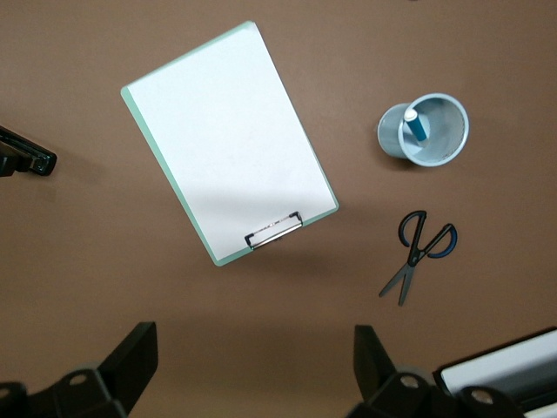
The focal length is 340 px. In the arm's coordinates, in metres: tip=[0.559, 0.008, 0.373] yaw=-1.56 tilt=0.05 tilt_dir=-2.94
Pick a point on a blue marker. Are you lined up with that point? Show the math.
Blue marker: at (416, 125)
Spot straight below the gripper: (269, 210)
Error right in the image ~ 0.193 m
Error up in the image ~ 0.121 m
Image right, in the arm's axes = (cos(yaw), sin(yaw)) = (cos(-1.56), sin(-1.56)) = (0.011, -1.000)
Image up, in the arm's axes = (-sin(yaw), cos(yaw)) = (1.000, 0.011)
Move = error right * image right + error up * image up = 0.193 * (0.011, -1.000) + 0.121 * (1.000, 0.011) = (0.123, -0.192) m
Target = tip + move = (0.559, 0.008) + (0.123, -0.192) = (0.682, -0.184) m
Distance to move = sqrt(0.123**2 + (-0.192)**2) = 0.228 m
Lined up (within 0.02 m)? 0.228 >= 0.02, so no
